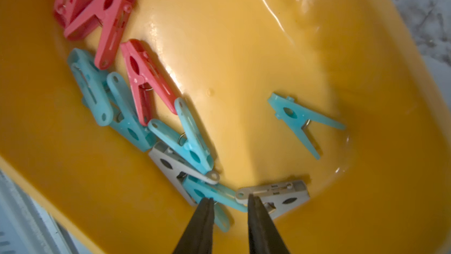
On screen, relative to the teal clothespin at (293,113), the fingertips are lower.
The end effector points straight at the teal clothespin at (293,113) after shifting 1.7 in right and 0.9 in up.
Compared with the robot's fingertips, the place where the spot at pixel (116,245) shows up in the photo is lower.
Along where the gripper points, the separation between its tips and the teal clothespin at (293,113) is 2.0 in.
